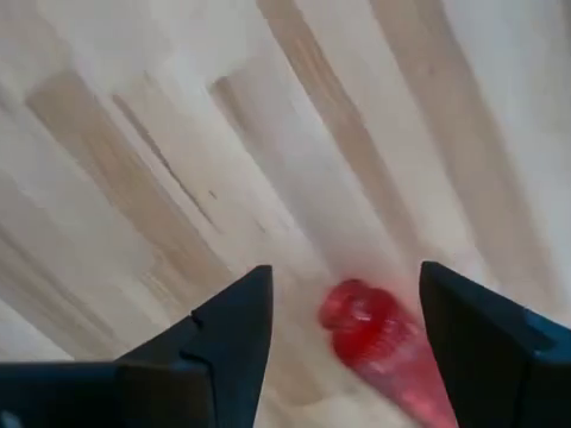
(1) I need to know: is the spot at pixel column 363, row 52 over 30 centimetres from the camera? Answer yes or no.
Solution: no
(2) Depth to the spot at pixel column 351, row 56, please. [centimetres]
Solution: about 18.1 centimetres
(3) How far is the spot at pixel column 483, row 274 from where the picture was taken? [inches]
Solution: about 9.2 inches
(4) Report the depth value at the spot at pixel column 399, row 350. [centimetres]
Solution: about 22.6 centimetres
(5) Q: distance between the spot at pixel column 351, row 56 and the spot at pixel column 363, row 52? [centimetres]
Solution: about 0.6 centimetres
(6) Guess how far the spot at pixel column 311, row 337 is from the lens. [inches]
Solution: about 11.0 inches
